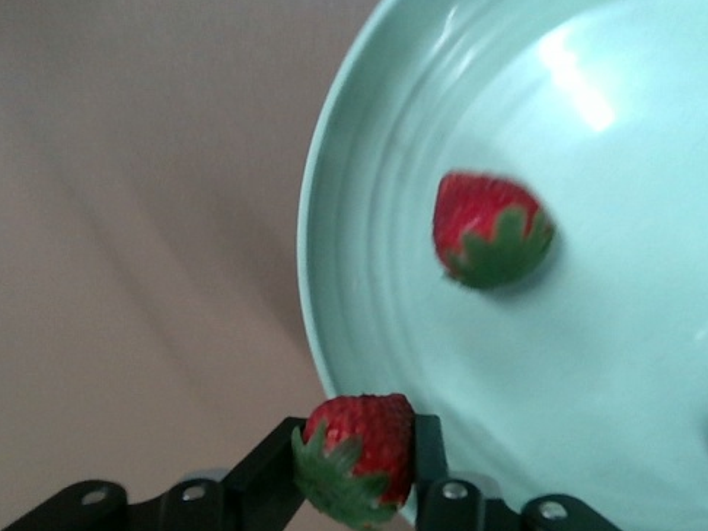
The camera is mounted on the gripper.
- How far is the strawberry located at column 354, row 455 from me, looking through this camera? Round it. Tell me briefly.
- Around 5in.
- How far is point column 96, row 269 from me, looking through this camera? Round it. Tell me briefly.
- Around 10in.
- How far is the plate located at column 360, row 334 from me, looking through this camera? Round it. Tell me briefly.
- Around 7in.
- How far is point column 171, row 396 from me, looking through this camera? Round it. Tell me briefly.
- Around 9in.
